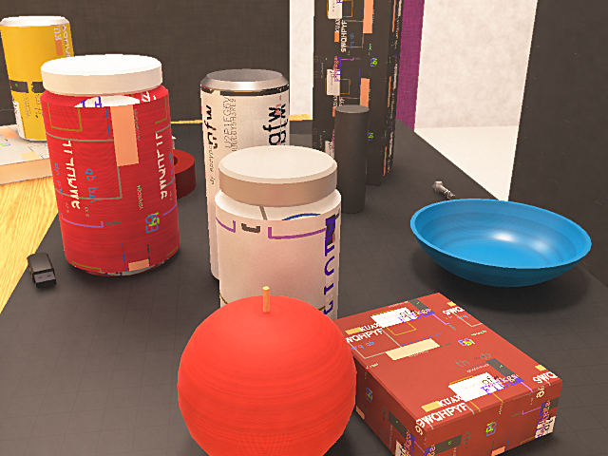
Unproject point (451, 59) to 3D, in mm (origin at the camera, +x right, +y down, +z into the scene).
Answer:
(875, -999, 3679)

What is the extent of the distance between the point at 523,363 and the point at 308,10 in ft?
11.277

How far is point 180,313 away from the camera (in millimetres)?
378

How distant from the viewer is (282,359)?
22.9 cm

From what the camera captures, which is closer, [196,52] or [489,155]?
[196,52]

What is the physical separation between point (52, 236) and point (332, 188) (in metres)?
0.266

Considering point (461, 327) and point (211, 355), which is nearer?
point (211, 355)

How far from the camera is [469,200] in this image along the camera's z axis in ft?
1.562

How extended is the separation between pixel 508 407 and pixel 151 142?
26.1 centimetres

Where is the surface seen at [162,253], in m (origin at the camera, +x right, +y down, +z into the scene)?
(-0.097, 0.017, 0.427)

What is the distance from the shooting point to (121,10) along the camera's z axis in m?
0.885

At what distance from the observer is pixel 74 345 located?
34.5 cm

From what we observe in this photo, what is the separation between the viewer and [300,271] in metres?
0.316

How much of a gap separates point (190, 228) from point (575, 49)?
0.637 m

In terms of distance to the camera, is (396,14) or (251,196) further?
(396,14)

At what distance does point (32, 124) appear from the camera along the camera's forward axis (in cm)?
64.0

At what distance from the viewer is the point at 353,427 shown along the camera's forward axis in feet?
0.940

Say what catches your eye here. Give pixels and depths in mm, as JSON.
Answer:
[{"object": "jar", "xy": [111, 161], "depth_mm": 384}]
